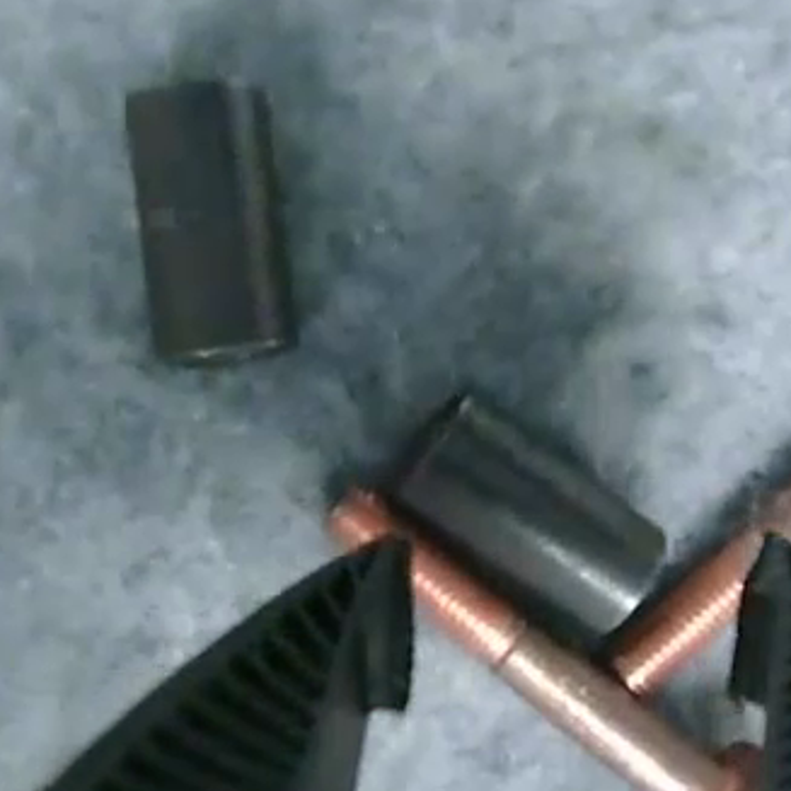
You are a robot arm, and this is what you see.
**Question:** The short dark metal sleeve seen at (201, 151) width, in cm?
**Answer:** approximately 1.7 cm

**Question:** Could you tell me how long the short dark metal sleeve seen at (201, 151) is in the real world, in cm?
**Answer:** approximately 3.6 cm

**Question:** Need depth of the short dark metal sleeve seen at (201, 151) from the camera. Report lengths in cm.
**Answer:** approximately 13.8 cm

